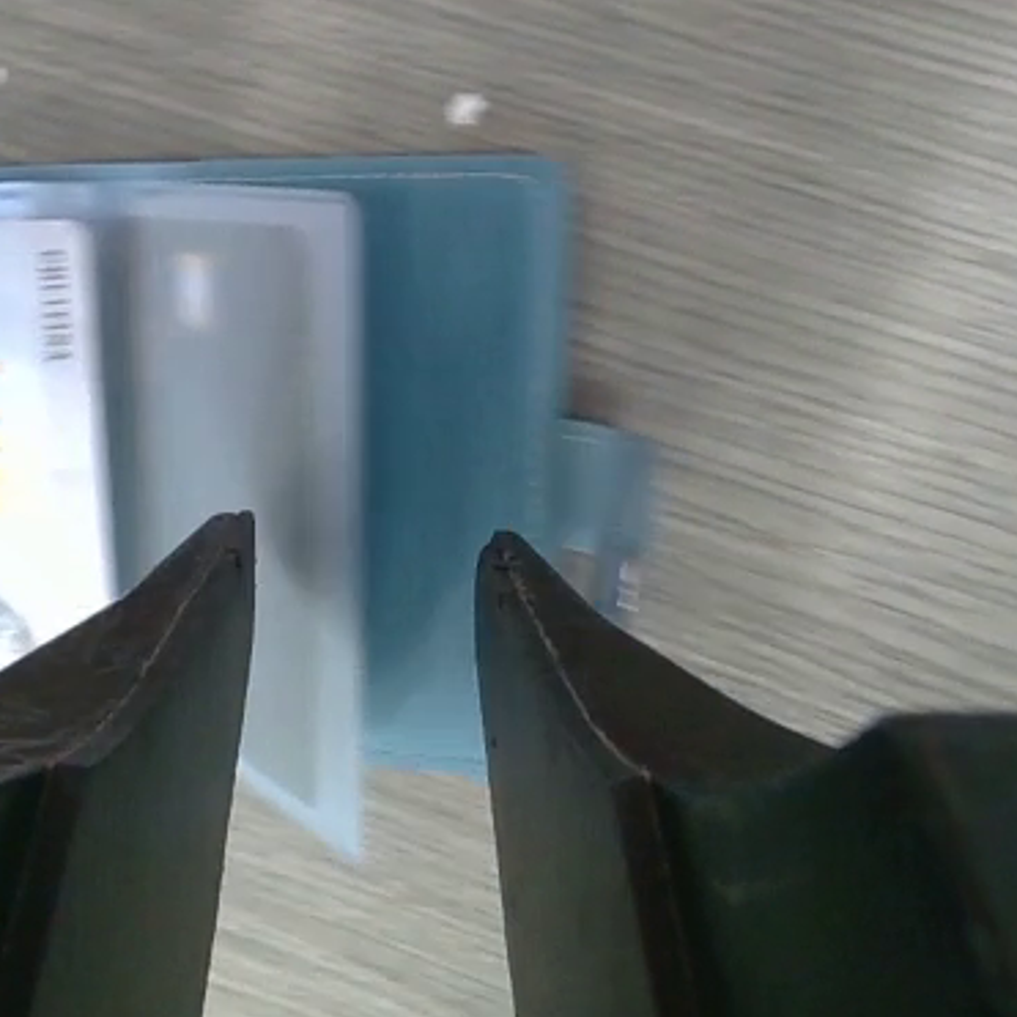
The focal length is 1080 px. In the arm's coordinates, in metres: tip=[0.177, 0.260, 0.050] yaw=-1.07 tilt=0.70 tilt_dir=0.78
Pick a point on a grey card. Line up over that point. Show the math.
Grey card: pixel (245, 450)
Where the gripper would land: (405, 494)
Offset right in the image ≈ -0.026 m
Offset up in the image ≈ 0.007 m
Image right, in the arm's axes = (cos(yaw), sin(yaw)) = (cos(-1.07), sin(-1.07)) = (0.480, -0.877)
Image up, in the arm's axes = (-sin(yaw), cos(yaw)) = (0.877, 0.480)
Move = offset right * image right + offset up * image up = -0.026 * (0.480, -0.877) + 0.007 * (0.877, 0.480) = (-0.006, 0.026) m
New position = tip + move = (0.177, 0.260) + (-0.006, 0.026) = (0.171, 0.286) m
Length of the move = sqrt((-0.006)^2 + 0.026^2) = 0.027 m
Already lined up (within 0.02 m)? 0.027 >= 0.02, so no
